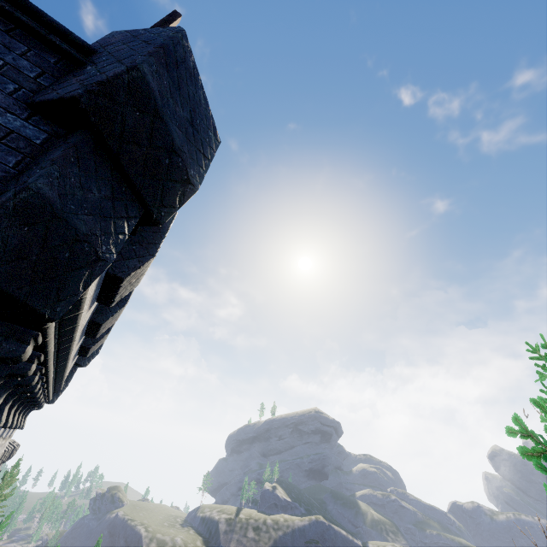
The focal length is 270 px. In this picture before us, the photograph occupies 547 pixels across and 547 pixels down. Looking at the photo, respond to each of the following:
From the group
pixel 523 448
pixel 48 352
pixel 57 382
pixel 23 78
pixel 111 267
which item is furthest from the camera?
pixel 57 382

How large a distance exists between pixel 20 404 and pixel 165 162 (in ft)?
21.5

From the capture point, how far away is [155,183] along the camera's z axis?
289 cm

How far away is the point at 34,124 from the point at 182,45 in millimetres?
1811

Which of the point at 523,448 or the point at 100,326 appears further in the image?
the point at 100,326

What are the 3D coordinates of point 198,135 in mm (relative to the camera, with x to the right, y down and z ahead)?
(-934, -1723, 3414)

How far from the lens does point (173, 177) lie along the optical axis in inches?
120

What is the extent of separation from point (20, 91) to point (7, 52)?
1.36ft

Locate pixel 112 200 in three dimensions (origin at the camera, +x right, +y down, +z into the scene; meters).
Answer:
(-1.49, -0.68, 2.53)

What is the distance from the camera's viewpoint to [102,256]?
2441 mm

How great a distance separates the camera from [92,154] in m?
2.31

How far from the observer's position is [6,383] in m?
3.78

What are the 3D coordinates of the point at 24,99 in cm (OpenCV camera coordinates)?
(-202, -141, 221)

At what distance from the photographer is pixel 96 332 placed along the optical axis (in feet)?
21.6

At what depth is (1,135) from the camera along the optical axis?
2004mm

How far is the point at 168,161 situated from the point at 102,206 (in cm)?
90

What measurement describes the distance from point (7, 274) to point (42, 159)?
88 cm

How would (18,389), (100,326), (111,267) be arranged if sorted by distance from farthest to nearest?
(100,326) > (18,389) > (111,267)

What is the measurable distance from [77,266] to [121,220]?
0.61m

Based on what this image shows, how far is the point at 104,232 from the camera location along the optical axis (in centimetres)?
245

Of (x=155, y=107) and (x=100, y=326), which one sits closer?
(x=155, y=107)

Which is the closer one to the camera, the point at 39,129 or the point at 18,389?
the point at 39,129

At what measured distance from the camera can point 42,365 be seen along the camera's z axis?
402 cm
